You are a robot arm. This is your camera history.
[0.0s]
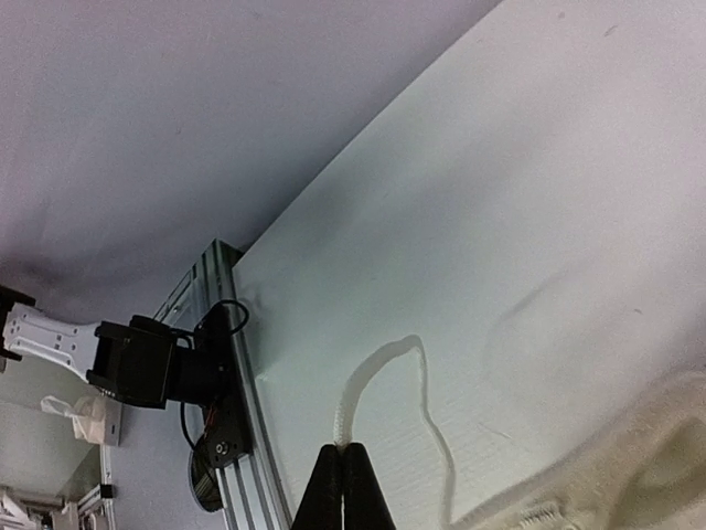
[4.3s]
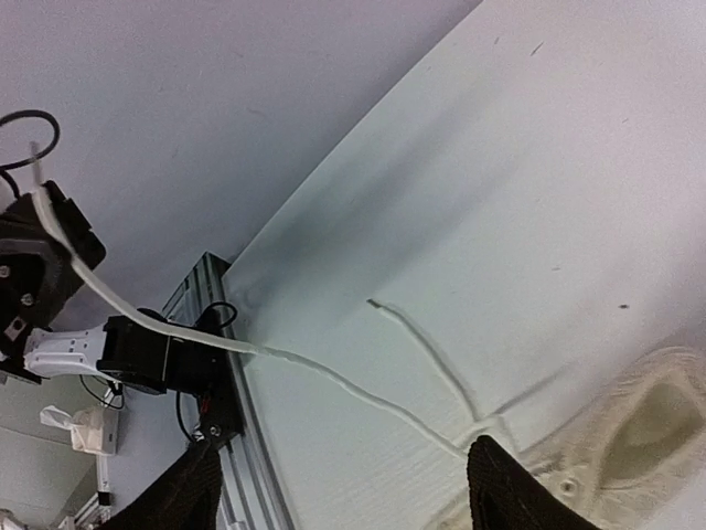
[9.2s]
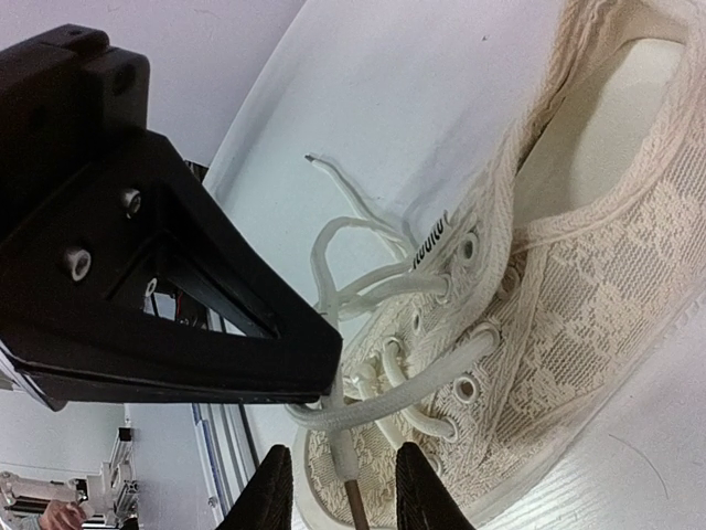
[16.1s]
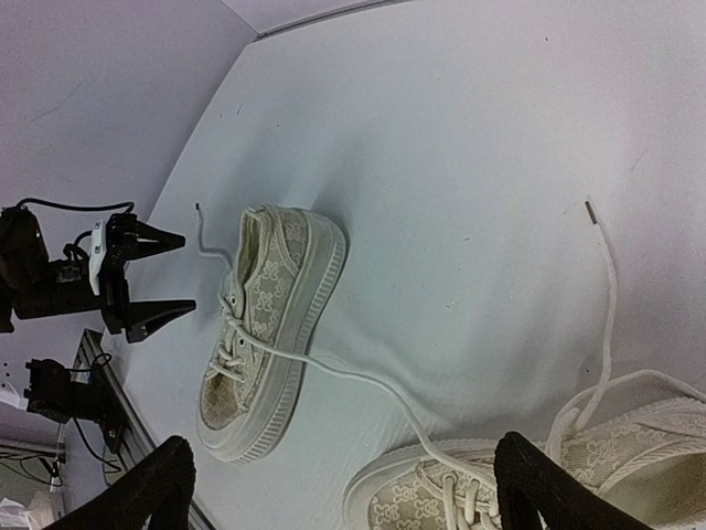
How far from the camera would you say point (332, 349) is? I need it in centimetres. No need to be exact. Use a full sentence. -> Point (332, 349) lies at roughly 32 cm from the camera.
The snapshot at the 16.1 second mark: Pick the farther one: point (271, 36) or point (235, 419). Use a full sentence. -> Looking at point (271, 36) and point (235, 419), the one further back is point (271, 36).
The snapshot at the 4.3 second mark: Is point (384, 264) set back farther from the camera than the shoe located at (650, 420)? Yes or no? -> yes
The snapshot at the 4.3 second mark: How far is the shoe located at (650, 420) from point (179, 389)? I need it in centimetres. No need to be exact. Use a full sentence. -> As the crow flies, the shoe located at (650, 420) to point (179, 389) is 45 cm.
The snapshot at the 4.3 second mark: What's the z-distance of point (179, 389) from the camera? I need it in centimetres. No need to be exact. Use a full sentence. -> The camera sees point (179, 389) at a depth of 41 cm.
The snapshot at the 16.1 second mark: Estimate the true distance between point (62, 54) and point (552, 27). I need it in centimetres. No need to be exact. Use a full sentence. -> The distance separating point (62, 54) and point (552, 27) is roughly 75 cm.
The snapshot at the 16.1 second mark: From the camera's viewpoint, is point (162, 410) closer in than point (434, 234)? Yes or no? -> no
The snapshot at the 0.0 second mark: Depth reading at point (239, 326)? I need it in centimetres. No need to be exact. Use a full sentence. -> Point (239, 326) sits 44 cm from the camera.
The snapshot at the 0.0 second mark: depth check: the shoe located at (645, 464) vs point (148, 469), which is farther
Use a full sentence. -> Checking the shoe located at (645, 464) against point (148, 469), the farther from the camera turns out to be point (148, 469).
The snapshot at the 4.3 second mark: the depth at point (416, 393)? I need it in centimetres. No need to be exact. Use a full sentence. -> Measured from the camera, point (416, 393) is 29 cm away.
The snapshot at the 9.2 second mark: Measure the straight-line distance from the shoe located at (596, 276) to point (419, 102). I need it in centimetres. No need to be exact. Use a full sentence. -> A straight line from the shoe located at (596, 276) to point (419, 102) would be 18 cm long.
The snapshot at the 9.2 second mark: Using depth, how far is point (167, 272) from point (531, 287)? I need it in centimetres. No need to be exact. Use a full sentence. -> The distance separating point (167, 272) and point (531, 287) is roughly 10 cm.
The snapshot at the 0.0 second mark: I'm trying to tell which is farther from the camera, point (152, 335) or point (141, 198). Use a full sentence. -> Measured from the camera, the farther of point (152, 335) and point (141, 198) is point (141, 198).
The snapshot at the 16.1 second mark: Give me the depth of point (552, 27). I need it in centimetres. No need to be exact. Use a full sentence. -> The distance from the camera to point (552, 27) is 29 cm.
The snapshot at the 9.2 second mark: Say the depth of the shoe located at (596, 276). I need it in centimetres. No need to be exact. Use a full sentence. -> From the look of it, the shoe located at (596, 276) is 7 cm from the camera.
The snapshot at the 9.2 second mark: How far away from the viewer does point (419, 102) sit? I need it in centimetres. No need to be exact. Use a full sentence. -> The distance between the lens and point (419, 102) is 22 cm.
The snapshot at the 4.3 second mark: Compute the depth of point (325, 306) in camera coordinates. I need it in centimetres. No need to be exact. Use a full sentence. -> Measured from the camera, point (325, 306) is 40 cm away.
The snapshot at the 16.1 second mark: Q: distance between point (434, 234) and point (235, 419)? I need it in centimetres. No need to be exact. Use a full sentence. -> The real-world distance between point (434, 234) and point (235, 419) is approximately 23 cm.
